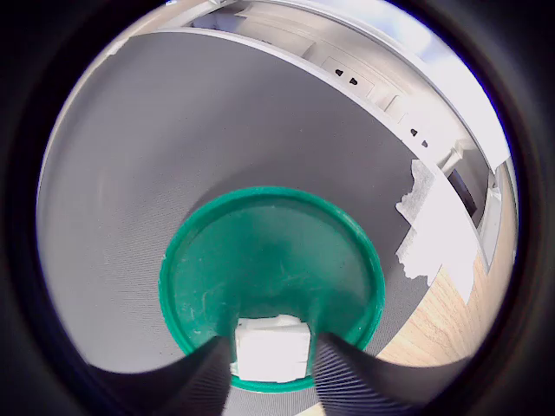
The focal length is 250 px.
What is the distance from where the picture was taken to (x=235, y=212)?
85 millimetres

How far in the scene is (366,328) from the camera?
80 mm

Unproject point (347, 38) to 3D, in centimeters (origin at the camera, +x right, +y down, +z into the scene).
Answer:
(6.0, -15.8, 14.2)

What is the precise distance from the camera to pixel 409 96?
16.1cm

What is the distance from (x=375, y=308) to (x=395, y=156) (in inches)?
2.48

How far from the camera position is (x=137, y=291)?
0.273ft

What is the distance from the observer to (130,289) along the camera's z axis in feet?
0.273

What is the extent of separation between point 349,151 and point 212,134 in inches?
2.11

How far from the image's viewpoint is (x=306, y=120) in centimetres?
9.0

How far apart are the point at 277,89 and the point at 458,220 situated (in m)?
0.109

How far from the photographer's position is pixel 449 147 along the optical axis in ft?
0.545

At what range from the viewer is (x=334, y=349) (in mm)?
62

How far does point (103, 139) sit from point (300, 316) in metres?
0.133

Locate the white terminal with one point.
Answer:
(272, 349)

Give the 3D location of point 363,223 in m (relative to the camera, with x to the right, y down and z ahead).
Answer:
(0.031, 0.003, 0.088)
